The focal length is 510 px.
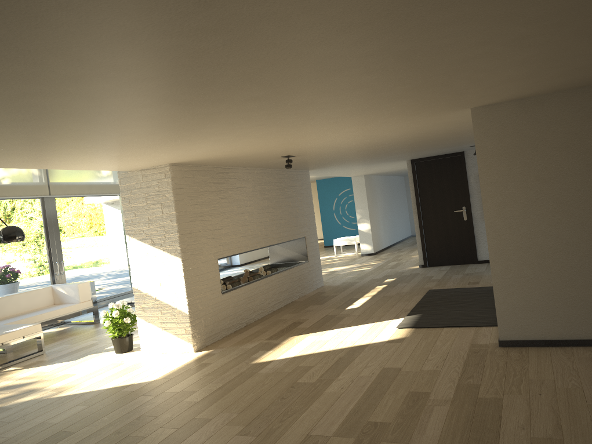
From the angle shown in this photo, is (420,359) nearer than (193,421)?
No

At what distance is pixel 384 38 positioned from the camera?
2058 mm

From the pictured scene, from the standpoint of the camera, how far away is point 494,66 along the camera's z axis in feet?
9.15

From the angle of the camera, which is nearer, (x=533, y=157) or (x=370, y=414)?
(x=370, y=414)

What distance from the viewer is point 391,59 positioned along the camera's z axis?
7.85 feet

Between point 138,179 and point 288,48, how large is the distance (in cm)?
376

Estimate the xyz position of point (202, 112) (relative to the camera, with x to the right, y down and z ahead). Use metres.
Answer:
(-0.55, -0.64, 3.01)

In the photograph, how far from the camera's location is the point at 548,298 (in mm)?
4015

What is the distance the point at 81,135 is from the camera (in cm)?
324

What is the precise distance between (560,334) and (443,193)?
207 inches

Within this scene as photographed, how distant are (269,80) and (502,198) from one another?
245 cm

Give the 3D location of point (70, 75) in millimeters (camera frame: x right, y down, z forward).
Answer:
(-887, -576, 2016)

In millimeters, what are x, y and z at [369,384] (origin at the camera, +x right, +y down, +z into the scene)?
(527, 1172, 3722)

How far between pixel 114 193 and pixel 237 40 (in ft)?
28.9

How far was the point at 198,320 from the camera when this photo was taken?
5389mm

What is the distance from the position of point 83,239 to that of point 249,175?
4246 millimetres

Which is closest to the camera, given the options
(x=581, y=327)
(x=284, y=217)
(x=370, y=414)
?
(x=370, y=414)

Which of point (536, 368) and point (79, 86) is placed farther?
point (536, 368)

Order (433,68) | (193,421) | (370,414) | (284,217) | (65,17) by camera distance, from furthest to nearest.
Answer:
1. (284,217)
2. (193,421)
3. (370,414)
4. (433,68)
5. (65,17)

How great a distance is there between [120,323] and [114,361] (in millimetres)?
452

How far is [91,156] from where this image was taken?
4.14 m

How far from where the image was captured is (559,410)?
2.92 meters

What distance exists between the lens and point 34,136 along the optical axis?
3.07m
